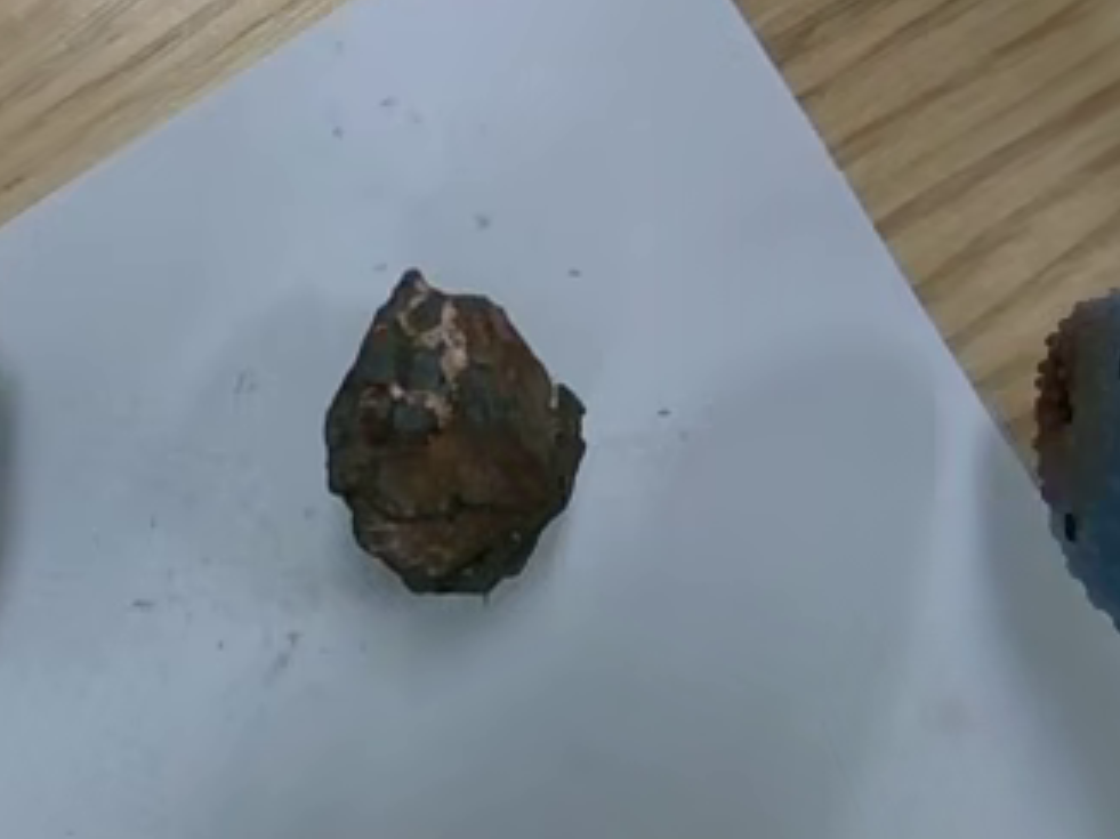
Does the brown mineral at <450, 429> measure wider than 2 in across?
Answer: No
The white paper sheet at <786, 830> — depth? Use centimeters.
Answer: Around 12.8 cm
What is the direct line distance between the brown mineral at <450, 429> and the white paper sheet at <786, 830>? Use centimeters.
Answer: Around 5.6 cm
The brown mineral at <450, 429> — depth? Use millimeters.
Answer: Around 105 mm
